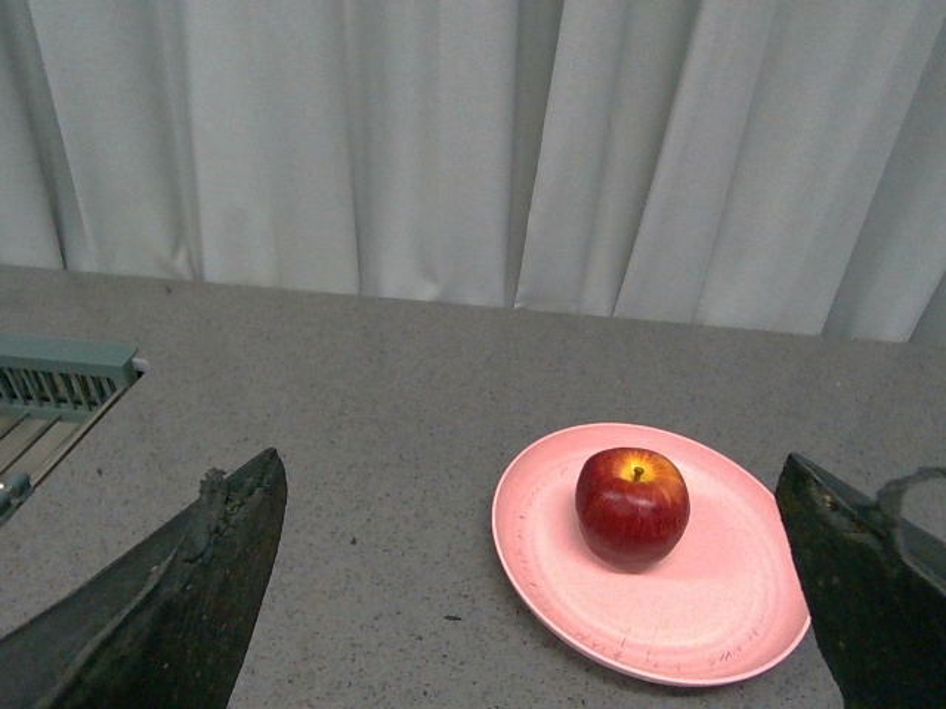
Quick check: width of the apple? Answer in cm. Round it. about 7 cm
